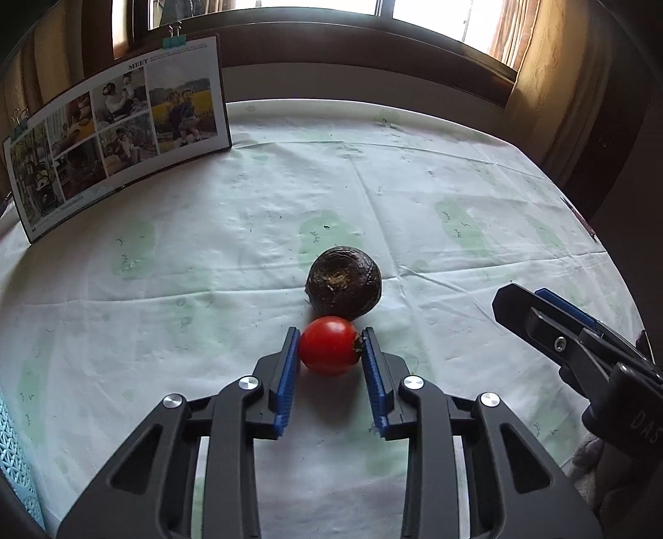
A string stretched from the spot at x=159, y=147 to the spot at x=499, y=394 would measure 14 inches.
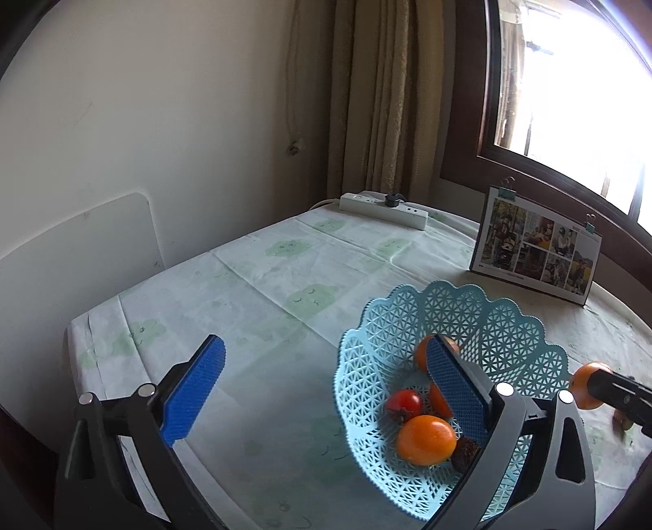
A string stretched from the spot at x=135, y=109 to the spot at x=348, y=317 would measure 23 inches.
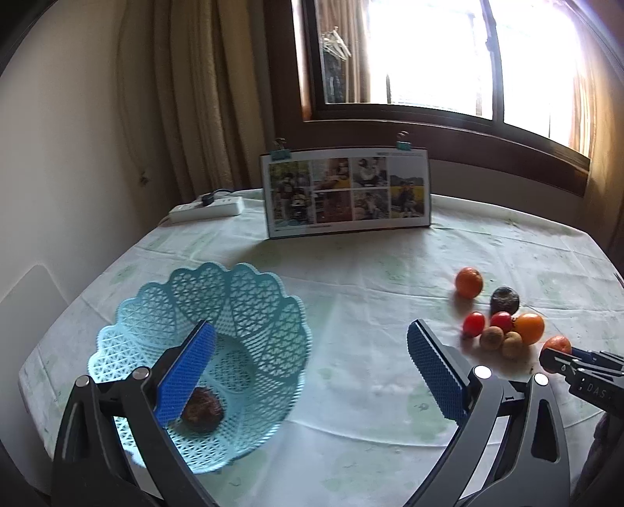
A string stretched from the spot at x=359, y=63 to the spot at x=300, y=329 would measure 41 inches.
